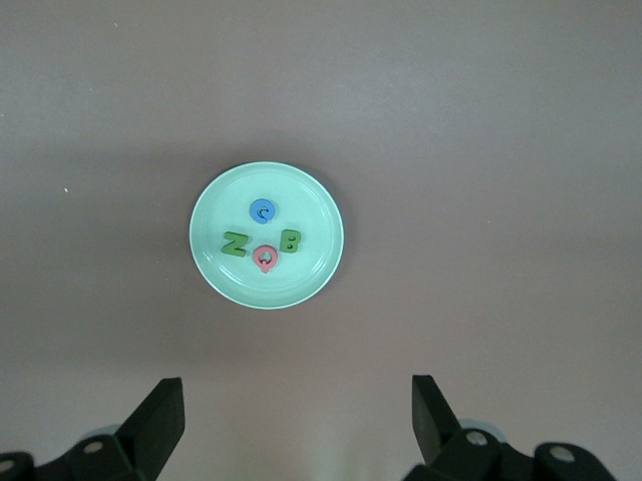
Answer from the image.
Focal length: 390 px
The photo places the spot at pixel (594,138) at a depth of 508 mm.
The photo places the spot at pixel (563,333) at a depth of 586 mm.
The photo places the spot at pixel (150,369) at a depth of 571 mm.
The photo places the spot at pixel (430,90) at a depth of 483 mm.
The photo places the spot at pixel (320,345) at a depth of 573 mm.
